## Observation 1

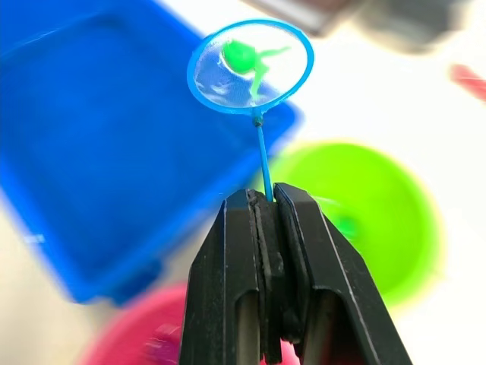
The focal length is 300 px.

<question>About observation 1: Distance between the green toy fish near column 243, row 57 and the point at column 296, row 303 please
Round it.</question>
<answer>Looks like 15 cm.</answer>
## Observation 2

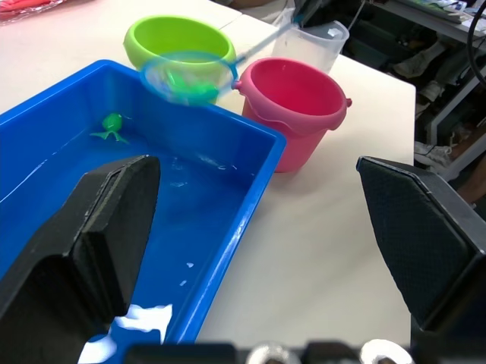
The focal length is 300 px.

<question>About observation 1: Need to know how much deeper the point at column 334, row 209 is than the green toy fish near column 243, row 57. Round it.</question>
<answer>The point at column 334, row 209 is 7 cm farther back.</answer>
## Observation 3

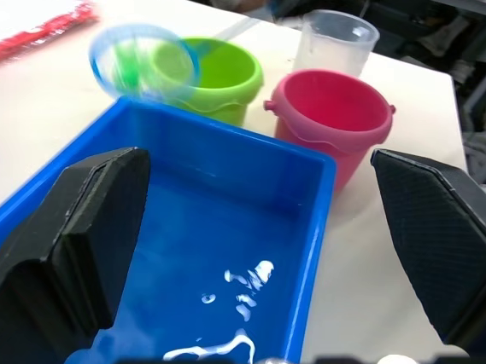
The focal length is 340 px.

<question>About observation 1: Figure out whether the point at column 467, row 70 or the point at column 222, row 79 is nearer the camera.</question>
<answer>Closer: the point at column 222, row 79</answer>
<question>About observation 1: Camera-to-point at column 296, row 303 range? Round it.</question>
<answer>Somewhere near 6 cm.</answer>
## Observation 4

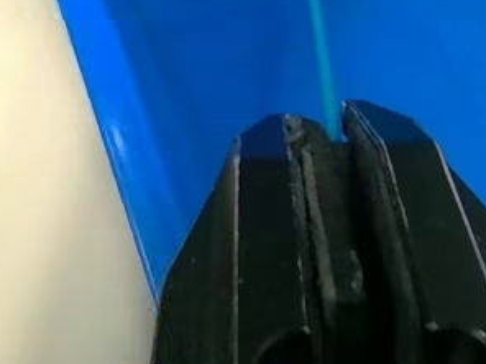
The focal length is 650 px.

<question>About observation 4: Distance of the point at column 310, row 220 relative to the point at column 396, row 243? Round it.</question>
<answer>~1 cm</answer>
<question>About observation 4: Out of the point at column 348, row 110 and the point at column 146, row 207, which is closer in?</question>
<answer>Going with the point at column 348, row 110.</answer>
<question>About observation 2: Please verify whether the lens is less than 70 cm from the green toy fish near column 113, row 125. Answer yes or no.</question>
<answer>Yes.</answer>
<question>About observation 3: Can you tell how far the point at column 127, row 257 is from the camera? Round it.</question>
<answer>I'd estimate 8 cm.</answer>
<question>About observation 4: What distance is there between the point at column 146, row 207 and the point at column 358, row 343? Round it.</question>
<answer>That's roughly 6 cm.</answer>
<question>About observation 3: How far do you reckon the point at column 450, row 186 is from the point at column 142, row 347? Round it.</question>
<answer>The distance is about 22 cm.</answer>
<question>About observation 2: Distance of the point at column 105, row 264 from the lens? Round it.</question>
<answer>Its depth is about 6 cm.</answer>
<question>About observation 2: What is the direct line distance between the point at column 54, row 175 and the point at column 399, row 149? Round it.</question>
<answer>Roughly 45 cm in a straight line.</answer>
